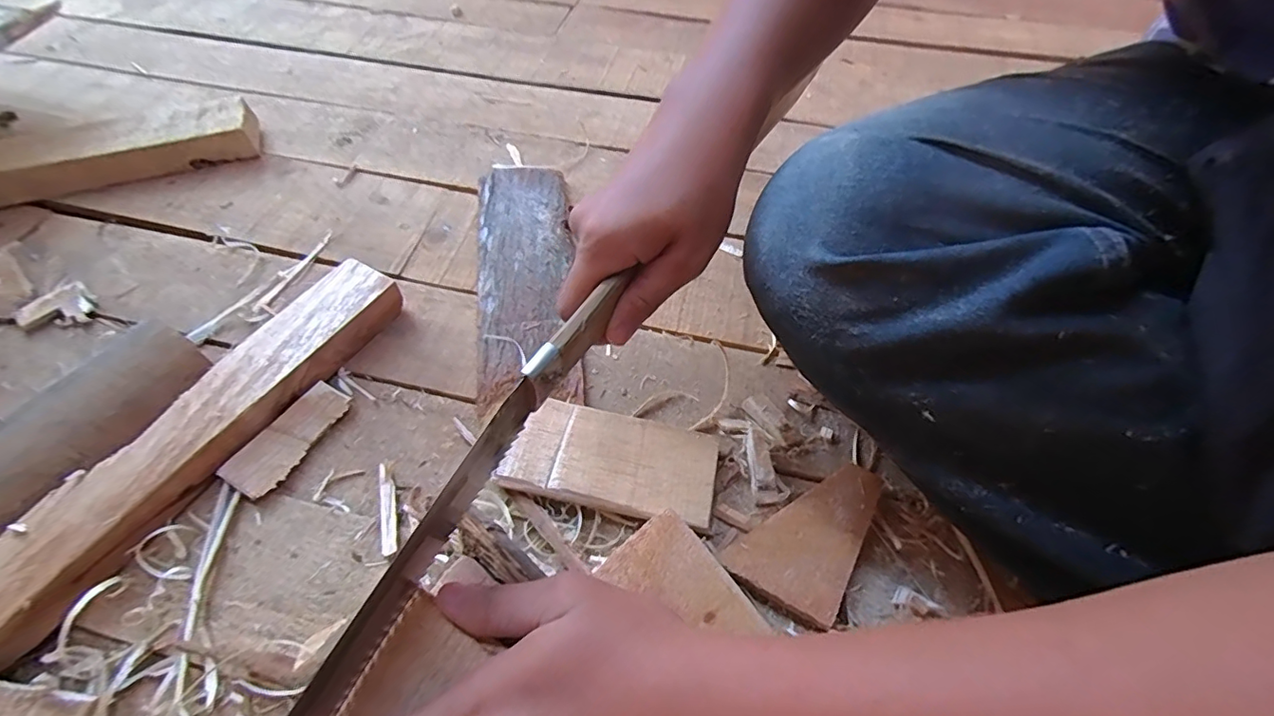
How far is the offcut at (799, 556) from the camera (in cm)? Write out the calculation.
Edges: (857, 466), (787, 614)
True size ~ 9.6 cm
Size in the image = sqrt((857 - 787)**2 + (614 - 466)**2) = 164 px
Focal length ~ 540 px
Distance from the camera = focal length * true size / size in the image = 540 * 9.6 / 164 = 31.6 cm
